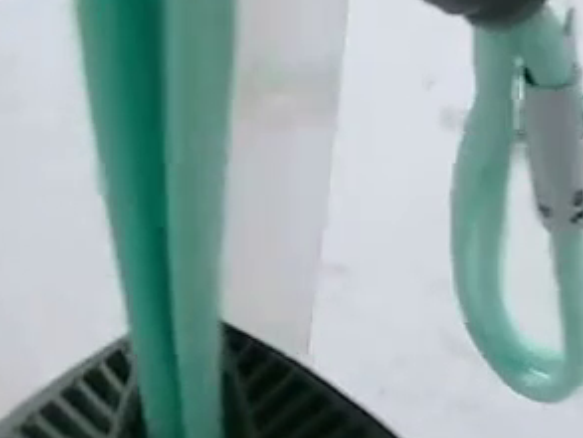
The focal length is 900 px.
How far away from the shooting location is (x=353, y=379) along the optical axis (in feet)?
0.875

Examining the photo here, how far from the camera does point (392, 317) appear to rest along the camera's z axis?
280 mm

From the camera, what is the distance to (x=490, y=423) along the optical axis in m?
0.263

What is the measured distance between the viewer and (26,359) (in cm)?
25.8

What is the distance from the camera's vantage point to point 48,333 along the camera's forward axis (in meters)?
0.264

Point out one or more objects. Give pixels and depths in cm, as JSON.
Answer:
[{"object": "mint strap", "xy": [532, 285], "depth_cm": 30.3}]

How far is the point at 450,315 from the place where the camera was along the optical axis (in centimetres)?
28.4

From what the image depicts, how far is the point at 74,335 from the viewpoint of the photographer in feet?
0.869
